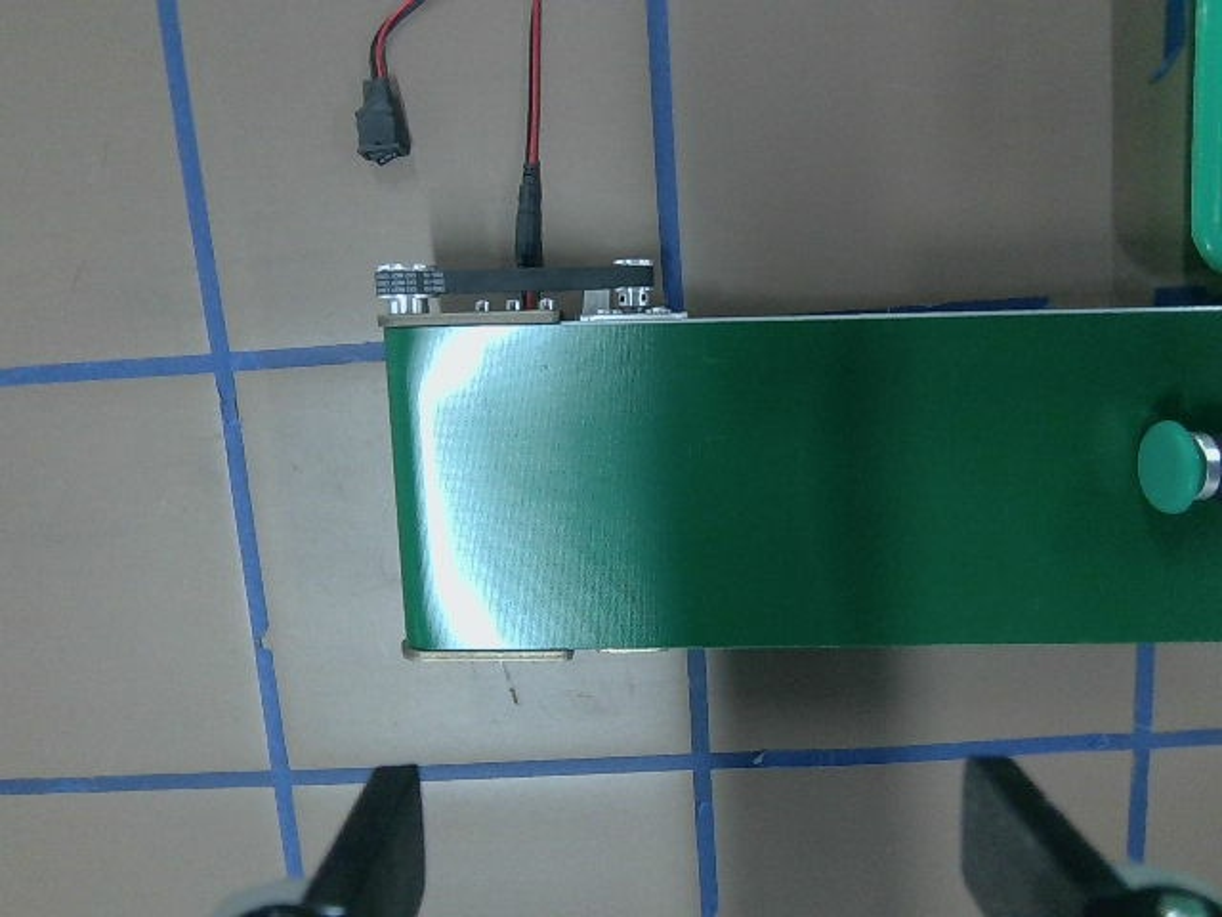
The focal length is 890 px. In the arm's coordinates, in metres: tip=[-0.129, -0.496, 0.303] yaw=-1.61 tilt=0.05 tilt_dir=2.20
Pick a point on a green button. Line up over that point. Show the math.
Green button: pixel (1169, 457)
Spot straight below the gripper: (667, 515)
Gap right in the picture ≈ 0.208 m
Gap up in the picture ≈ 0.025 m
Picture right, in the arm's axes = (cos(yaw), sin(yaw)) = (cos(-1.61), sin(-1.61)) = (-0.039, -0.999)
Picture up, in the arm's axes = (-sin(yaw), cos(yaw)) = (0.999, -0.039)
Move = gap right × picture right + gap up × picture up = 0.208 × (-0.039, -0.999) + 0.025 × (0.999, -0.039) = (0.017, -0.209) m
Target = tip + move = (-0.129, -0.496) + (0.017, -0.209) = (-0.112, -0.705) m
Distance to move = √(0.017² + (-0.209)²) = 0.210 m
Lined up to begin with (within 0.02 m)? 0.210 ≥ 0.02, so no
